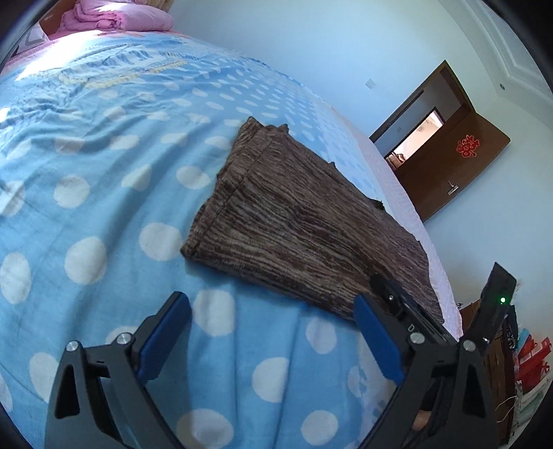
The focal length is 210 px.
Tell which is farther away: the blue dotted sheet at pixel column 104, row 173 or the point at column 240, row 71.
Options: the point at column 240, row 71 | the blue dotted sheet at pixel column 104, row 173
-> the point at column 240, row 71
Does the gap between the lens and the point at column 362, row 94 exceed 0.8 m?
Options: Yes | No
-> Yes
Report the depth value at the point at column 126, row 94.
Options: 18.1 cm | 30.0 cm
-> 18.1 cm
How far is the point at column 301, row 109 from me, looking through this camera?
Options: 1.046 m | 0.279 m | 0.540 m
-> 0.540 m
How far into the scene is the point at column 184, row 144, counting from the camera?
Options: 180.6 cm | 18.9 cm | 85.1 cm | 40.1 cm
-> 18.9 cm
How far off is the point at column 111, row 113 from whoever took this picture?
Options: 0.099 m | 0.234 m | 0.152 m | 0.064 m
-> 0.152 m
